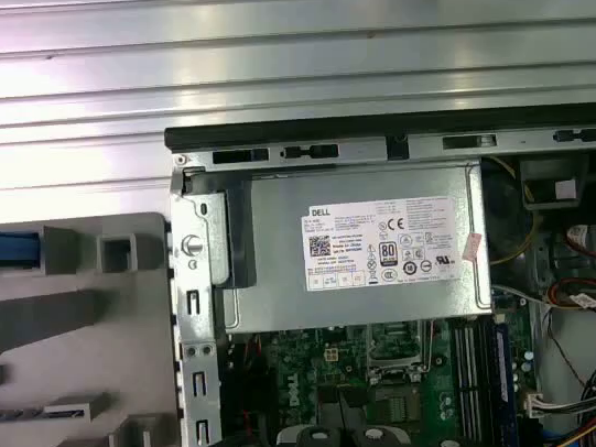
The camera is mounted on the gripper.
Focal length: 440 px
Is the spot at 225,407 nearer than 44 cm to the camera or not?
yep
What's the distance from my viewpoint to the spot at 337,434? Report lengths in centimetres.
Around 11.4 cm.
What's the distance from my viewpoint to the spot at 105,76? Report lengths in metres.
That's 0.390 m.
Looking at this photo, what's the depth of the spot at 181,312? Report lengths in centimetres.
Approximately 20.4 cm.
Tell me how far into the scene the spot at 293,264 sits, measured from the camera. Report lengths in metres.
About 0.219 m from the camera.
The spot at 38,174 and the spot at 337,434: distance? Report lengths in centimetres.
Approximately 37.2 cm.
